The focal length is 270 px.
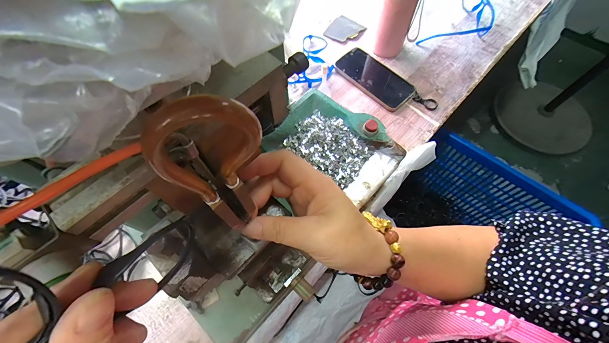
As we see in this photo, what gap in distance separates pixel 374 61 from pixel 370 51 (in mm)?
38

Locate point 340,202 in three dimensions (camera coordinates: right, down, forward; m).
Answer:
(0.029, 0.025, 0.218)

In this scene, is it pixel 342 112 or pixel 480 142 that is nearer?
pixel 342 112

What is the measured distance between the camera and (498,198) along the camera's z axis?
957mm

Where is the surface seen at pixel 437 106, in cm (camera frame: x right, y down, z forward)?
(25.6, -12.4, 51.9)

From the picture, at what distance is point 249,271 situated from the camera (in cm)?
28.5

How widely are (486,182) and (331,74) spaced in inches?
28.99

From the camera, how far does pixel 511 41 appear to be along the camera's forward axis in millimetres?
586

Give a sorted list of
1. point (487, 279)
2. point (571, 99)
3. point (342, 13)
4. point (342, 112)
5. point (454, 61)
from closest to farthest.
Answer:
point (487, 279) < point (342, 112) < point (454, 61) < point (342, 13) < point (571, 99)

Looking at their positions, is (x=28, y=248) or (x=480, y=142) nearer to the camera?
(x=28, y=248)

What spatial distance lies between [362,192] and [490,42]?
1.658 feet

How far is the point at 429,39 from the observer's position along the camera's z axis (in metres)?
0.589

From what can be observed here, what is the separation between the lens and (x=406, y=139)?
0.496 m

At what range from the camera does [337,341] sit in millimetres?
430

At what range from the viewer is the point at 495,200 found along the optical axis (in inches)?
38.89

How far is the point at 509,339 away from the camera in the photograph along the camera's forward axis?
20.2cm

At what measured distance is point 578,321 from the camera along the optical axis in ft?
0.587

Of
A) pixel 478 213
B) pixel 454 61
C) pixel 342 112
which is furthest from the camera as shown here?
pixel 478 213

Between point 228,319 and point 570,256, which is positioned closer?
point 570,256

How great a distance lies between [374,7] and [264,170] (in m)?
0.504

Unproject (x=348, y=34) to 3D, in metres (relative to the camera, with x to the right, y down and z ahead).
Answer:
(0.098, -0.302, 0.595)

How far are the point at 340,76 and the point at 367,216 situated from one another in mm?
374

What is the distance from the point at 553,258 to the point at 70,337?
13.43 inches
